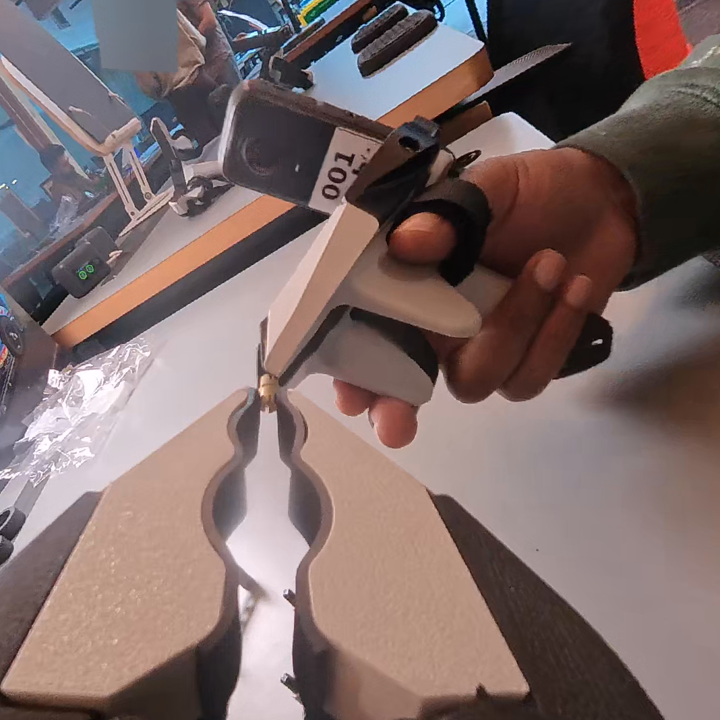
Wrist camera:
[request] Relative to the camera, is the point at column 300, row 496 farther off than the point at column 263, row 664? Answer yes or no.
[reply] no
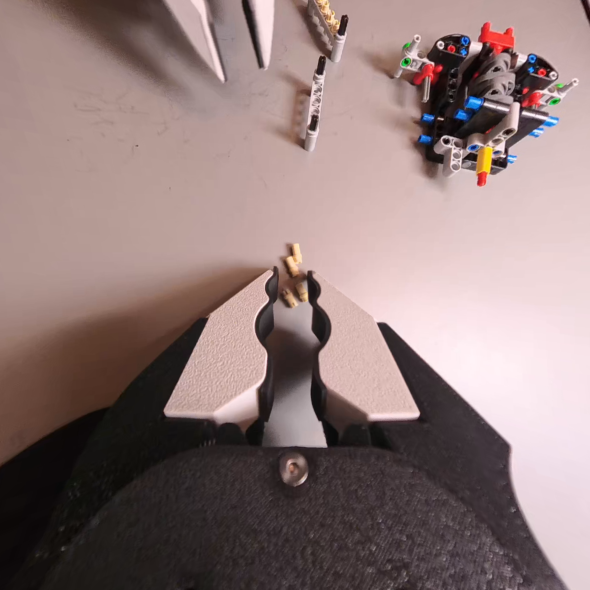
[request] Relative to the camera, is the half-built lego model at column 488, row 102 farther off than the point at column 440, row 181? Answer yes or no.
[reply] no
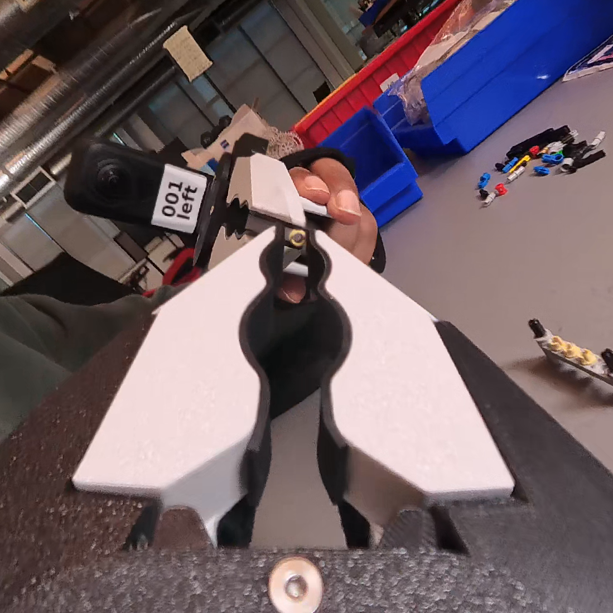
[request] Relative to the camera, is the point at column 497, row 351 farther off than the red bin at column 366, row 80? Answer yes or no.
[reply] no
